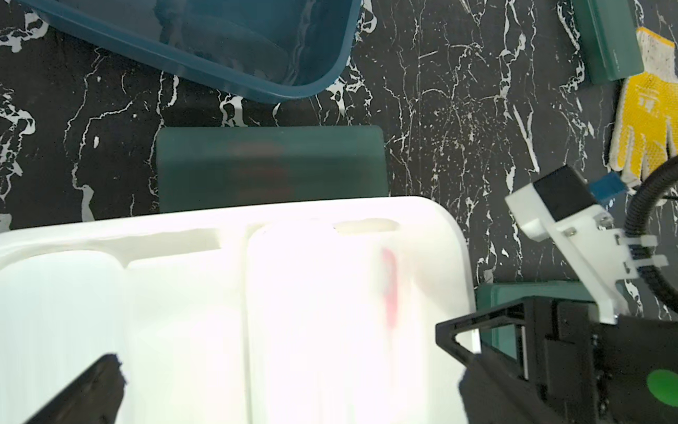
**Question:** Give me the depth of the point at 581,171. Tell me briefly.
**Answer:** Roughly 18.9 in.

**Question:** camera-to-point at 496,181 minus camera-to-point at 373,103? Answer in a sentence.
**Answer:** I'd say 2.6 in.

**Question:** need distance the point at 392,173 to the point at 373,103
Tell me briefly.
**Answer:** About 2.7 in apart.

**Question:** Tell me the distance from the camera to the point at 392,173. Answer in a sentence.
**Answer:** The camera is 14.1 in from the point at 392,173.

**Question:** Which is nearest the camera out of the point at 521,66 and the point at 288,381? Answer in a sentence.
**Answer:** I'd say the point at 288,381.

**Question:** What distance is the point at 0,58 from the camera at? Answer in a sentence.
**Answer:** It's 8.4 in away.

